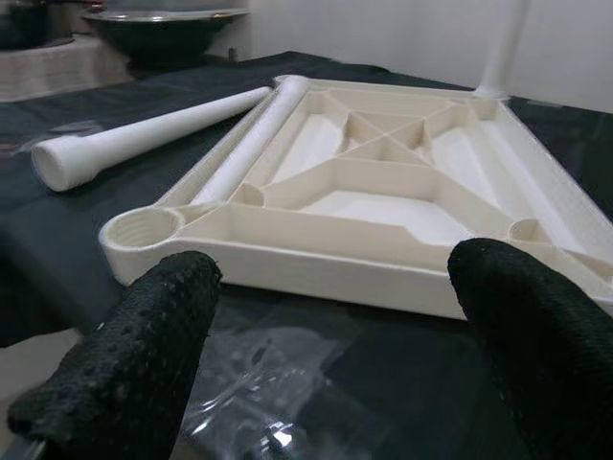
Q1. Out of the spot at pixel (199, 241) and the spot at pixel (516, 290), which is closer in? Reply in plain English.
A1. Between the spot at pixel (199, 241) and the spot at pixel (516, 290), the one more in the foreground is the spot at pixel (516, 290).

Q2. How far into the scene is the spot at pixel (455, 184), counting from the camera? Reply in plain English.
A2. The range from the camera to the spot at pixel (455, 184) is 0.335m.

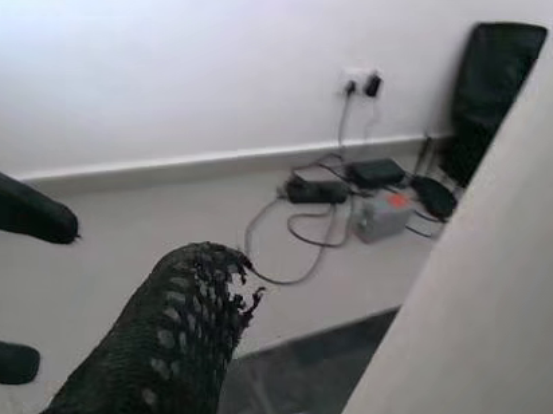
Q3. Out of the spot at pixel (24, 188) and the spot at pixel (105, 407), which is closer in? Reply in plain English.
A3. Between the spot at pixel (24, 188) and the spot at pixel (105, 407), the one more in the foreground is the spot at pixel (105, 407).

Q4. How far into the scene is the spot at pixel (285, 357), counting from the camera? Reply in plain English.
A4. The range from the camera to the spot at pixel (285, 357) is 0.251m.

